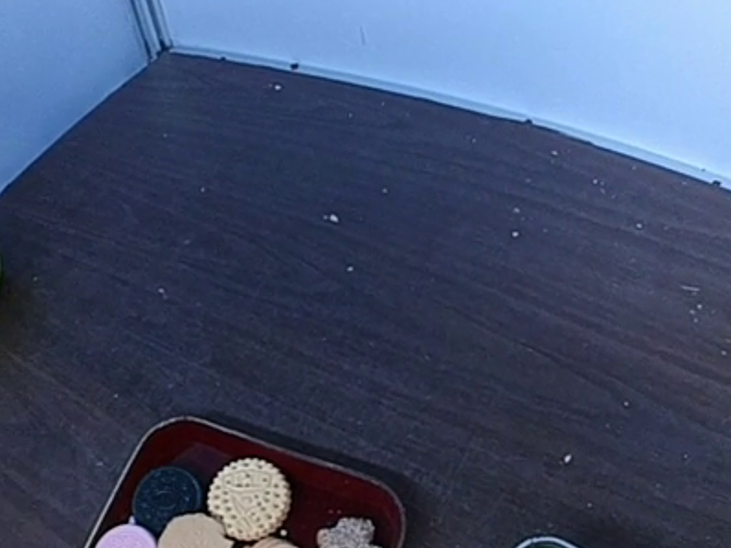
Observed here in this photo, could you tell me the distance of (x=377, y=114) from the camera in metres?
0.57

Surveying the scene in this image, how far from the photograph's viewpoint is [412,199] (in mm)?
485

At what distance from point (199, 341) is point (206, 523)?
14.1 cm

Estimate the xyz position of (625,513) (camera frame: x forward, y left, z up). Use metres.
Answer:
(0.303, -0.141, -0.131)

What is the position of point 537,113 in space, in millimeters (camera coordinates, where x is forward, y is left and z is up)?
(550, -156, 151)

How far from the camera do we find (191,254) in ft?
1.56

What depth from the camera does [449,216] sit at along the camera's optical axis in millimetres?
469

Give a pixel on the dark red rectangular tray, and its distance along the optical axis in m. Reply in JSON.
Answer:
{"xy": [375, 512], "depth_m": 0.316}

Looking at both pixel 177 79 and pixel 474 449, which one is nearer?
pixel 474 449

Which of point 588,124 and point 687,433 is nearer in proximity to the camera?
point 687,433

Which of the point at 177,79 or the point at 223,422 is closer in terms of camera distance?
the point at 223,422

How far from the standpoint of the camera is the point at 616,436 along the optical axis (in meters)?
0.34

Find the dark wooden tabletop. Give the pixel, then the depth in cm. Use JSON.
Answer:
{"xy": [404, 260], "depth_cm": 44.4}

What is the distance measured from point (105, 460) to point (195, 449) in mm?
67

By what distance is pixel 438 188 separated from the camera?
491 millimetres

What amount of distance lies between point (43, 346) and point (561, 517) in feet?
1.25

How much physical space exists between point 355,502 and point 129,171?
38.8 cm

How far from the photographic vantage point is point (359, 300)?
16.72 inches

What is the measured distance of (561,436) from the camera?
0.34 m
